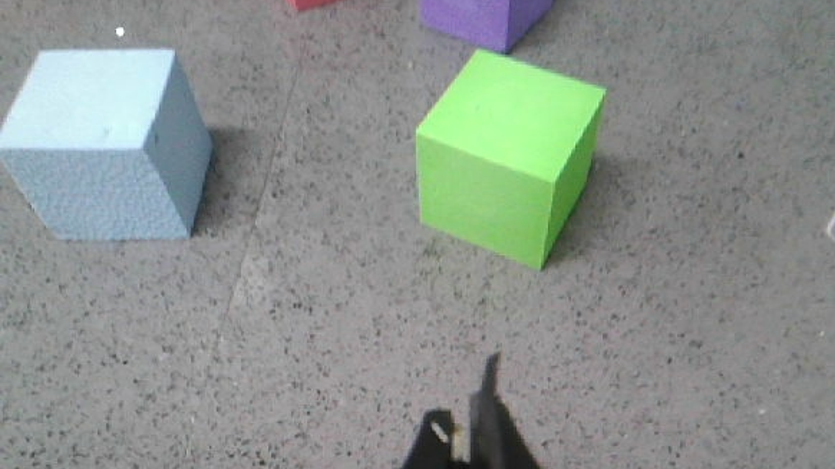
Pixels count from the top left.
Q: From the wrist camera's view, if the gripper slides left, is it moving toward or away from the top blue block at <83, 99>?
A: Toward.
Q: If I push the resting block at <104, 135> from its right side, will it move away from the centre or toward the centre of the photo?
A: Away from the centre.
